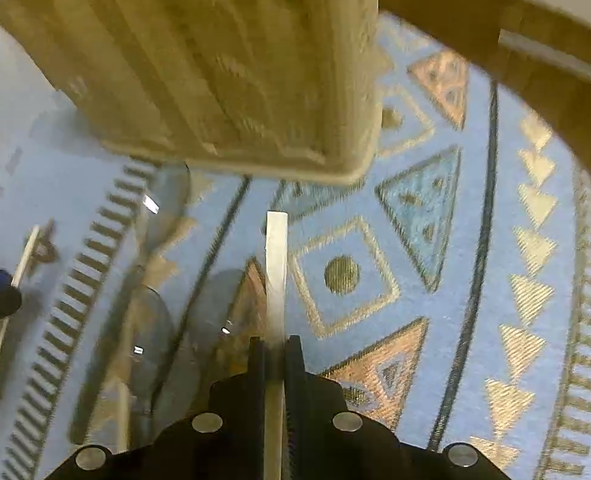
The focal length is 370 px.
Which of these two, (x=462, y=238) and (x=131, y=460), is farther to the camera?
(x=462, y=238)

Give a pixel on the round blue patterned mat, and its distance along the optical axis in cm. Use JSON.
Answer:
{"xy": [457, 231], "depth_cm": 17.8}

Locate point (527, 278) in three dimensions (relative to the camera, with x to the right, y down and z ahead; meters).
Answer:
(0.118, 0.017, 0.162)

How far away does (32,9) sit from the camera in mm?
117

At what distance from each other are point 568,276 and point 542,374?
54 mm

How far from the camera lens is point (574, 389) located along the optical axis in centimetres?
13.5

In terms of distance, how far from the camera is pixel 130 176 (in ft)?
0.742

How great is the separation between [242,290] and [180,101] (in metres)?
0.101

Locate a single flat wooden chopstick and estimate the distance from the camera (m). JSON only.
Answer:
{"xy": [277, 261], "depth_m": 0.129}

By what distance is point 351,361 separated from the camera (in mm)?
161

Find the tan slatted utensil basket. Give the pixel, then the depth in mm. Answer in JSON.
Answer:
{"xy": [216, 50], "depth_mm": 134}

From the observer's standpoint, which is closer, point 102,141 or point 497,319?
point 497,319

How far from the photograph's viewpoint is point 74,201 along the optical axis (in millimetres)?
227

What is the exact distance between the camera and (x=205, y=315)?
180 millimetres

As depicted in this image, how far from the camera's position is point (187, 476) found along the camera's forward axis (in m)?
0.057

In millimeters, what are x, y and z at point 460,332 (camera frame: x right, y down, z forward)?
(78, 42, 158)

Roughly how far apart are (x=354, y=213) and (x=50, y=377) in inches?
7.91

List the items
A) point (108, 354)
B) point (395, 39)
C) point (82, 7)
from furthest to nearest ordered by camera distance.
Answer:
point (395, 39), point (108, 354), point (82, 7)

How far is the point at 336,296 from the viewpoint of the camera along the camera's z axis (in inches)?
6.88

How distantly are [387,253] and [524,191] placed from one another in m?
0.091
